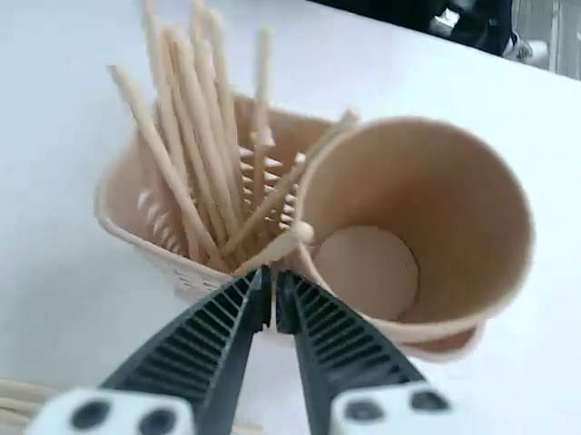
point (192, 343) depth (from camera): 94 mm
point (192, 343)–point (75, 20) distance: 394 mm
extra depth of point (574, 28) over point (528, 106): 1013 mm
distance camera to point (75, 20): 382 mm
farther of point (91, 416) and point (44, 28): point (44, 28)
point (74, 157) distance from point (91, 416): 305 mm
